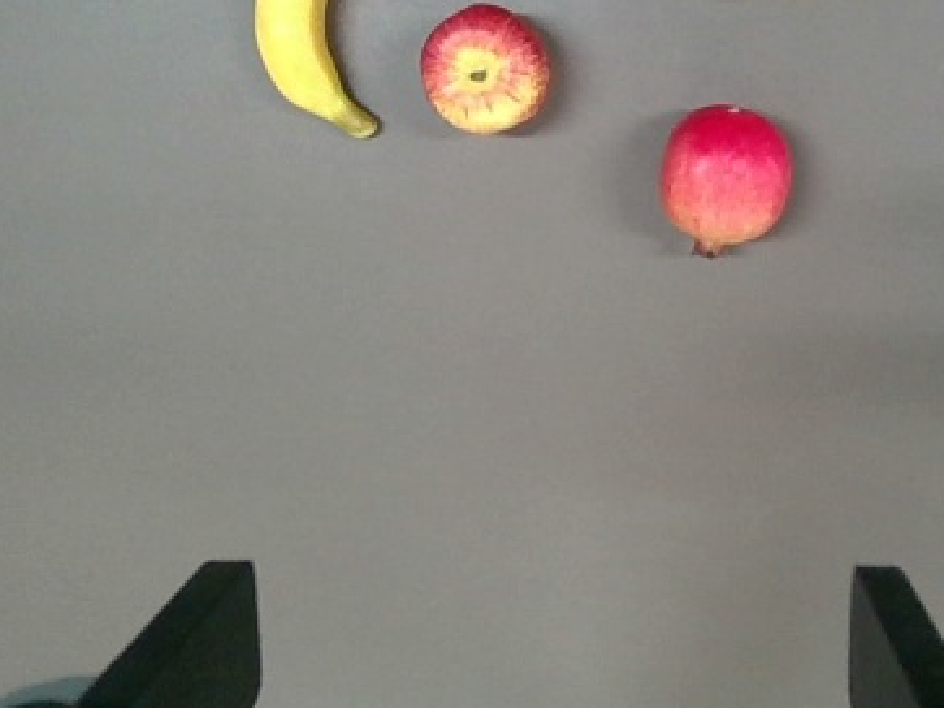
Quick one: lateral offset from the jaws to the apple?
Lining my fingers up with the apple takes a sideways move of 6.3 centimeters to the left.
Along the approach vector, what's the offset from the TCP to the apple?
Along the tool axis, the apple sits beyond the tool tip by 40.7 centimeters.
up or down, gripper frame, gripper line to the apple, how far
The end-effector-frame vertical offset from the gripper line to the apple comes out to 11.9 centimeters up.
